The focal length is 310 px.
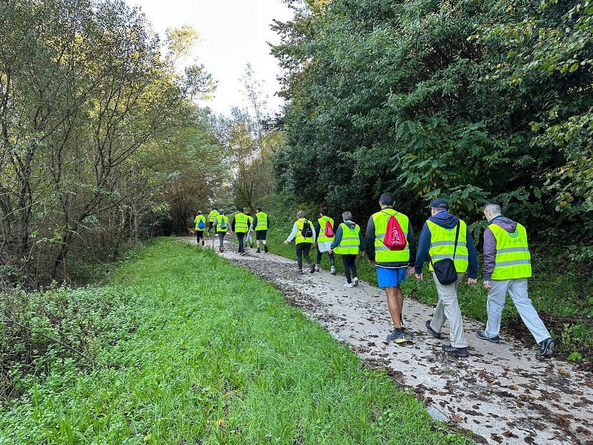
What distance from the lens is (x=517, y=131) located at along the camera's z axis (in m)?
7.06

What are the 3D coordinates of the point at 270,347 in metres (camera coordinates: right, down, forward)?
(-0.34, 1.65, 4.12)

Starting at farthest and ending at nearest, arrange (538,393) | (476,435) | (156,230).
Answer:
1. (156,230)
2. (538,393)
3. (476,435)

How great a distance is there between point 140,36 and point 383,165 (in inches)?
345

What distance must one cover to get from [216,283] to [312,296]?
7.69 ft

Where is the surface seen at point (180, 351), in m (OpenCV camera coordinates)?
(-1.55, 1.73, 4.17)

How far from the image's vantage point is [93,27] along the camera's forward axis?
351 inches

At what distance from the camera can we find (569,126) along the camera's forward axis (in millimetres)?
4059

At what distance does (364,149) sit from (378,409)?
23.1 ft

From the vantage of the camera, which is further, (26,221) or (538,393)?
(26,221)

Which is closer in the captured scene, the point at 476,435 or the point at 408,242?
the point at 476,435

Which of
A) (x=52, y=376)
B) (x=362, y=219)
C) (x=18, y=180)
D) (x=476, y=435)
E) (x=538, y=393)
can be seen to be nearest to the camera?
(x=476, y=435)

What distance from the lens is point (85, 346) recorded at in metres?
5.02

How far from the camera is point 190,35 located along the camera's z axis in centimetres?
1808

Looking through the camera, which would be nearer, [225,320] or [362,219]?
[225,320]

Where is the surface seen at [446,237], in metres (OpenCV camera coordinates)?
(2.05, 0.21, 4.28)

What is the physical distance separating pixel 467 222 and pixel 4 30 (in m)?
12.1

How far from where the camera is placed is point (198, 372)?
364 centimetres

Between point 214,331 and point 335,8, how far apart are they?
1022 centimetres

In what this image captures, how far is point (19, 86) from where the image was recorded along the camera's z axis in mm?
7863

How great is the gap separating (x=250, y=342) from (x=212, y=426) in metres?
1.56

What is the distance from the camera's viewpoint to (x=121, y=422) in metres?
2.92

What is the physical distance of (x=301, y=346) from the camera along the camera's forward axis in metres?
4.20
